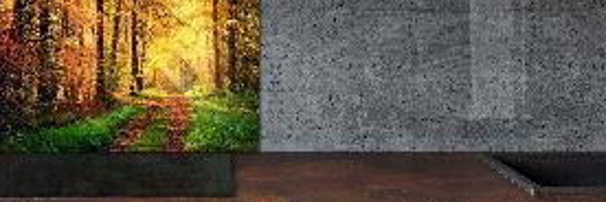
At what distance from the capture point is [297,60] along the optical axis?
3.15m

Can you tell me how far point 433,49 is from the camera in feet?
10.4

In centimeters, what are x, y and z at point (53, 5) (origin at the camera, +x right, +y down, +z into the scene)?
(-59, -23, 312)

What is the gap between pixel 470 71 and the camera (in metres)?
3.17

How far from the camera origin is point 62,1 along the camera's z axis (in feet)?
10.2

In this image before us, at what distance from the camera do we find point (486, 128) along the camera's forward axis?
3.19 metres

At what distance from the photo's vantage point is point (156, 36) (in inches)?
123

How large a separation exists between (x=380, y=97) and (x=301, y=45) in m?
0.23

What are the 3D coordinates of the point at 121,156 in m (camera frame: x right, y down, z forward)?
(-0.43, 0.13, 3.09)

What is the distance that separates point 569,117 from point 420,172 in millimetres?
539

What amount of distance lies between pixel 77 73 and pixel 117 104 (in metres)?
0.12

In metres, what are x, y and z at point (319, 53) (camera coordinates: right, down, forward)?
(0.04, -0.11, 3.15)

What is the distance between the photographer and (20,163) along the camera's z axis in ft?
9.67

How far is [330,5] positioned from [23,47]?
74 centimetres

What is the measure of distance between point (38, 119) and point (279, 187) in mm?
819

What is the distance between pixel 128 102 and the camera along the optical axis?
3.16 m

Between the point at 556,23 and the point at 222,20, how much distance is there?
0.79 metres

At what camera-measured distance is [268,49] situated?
10.3 feet
